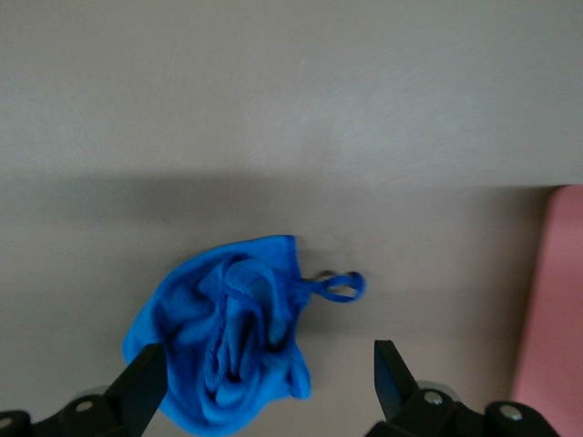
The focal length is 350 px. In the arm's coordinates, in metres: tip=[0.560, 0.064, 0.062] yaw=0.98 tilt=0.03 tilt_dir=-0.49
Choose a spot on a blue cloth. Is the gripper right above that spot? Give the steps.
Blue cloth: at (223, 313)
Spot straight below the gripper: (273, 319)
Error right in the image ≈ -0.027 m
Error up in the image ≈ 0.005 m
Image right, in the arm's axes = (cos(yaw), sin(yaw)) = (cos(0.98), sin(0.98)) = (0.557, 0.830)
Image up, in the arm's axes = (-sin(yaw), cos(yaw)) = (-0.830, 0.557)
Move = error right × image right + error up × image up = -0.027 × (0.557, 0.830) + 0.005 × (-0.830, 0.557) = (-0.019, -0.020) m
Target = tip + move = (0.560, 0.064) + (-0.019, -0.020) = (0.541, 0.044) m
Distance to move = √((-0.019)² + (-0.020)²) = 0.028 m
Lined up (within 0.02 m)? 0.028 ≥ 0.02, so no
